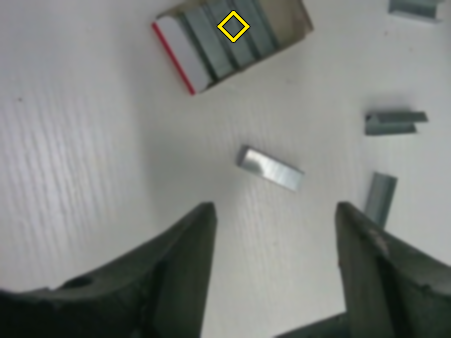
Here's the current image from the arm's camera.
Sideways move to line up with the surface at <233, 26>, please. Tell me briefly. About 0.8 inches to the left, I think.
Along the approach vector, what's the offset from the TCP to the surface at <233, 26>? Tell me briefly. Something like 3.7 inches.
